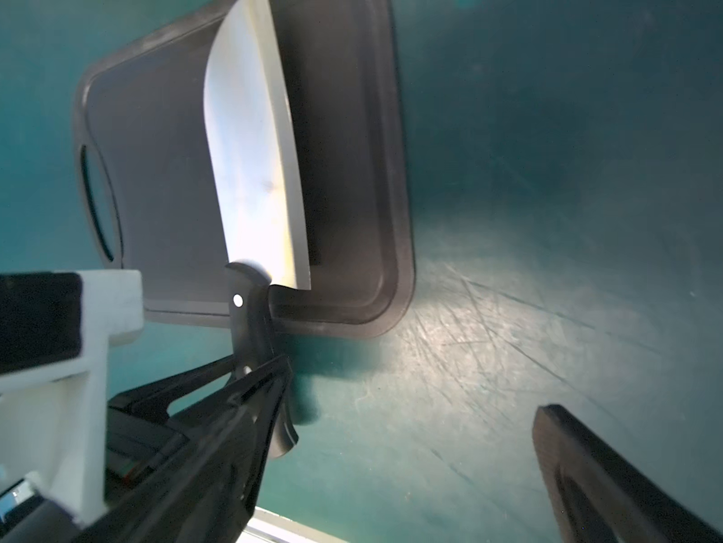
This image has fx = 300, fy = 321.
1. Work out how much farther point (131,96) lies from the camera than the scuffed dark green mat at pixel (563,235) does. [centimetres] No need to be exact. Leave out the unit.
11
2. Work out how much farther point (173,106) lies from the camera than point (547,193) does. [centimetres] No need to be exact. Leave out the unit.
9
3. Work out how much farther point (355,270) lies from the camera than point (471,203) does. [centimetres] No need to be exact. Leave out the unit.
4
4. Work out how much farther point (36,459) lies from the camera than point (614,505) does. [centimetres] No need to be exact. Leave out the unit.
6
